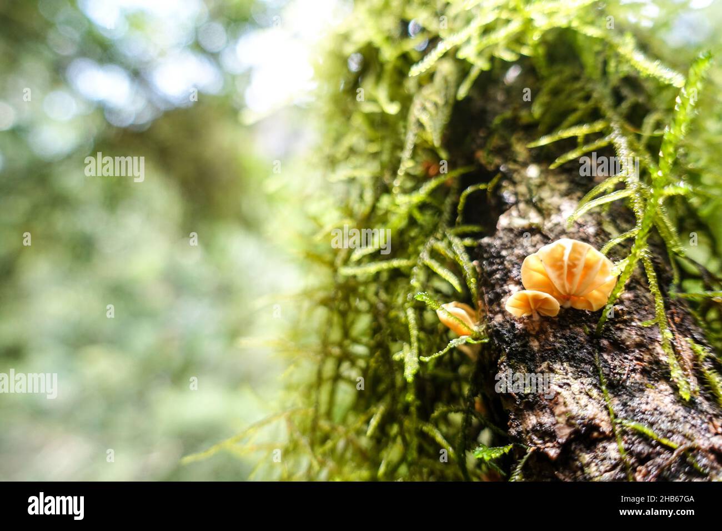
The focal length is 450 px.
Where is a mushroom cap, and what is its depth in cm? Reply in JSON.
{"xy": [570, 274], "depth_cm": 6.5}
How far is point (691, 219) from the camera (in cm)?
9.3
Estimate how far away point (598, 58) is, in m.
0.09
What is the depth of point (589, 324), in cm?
6.8
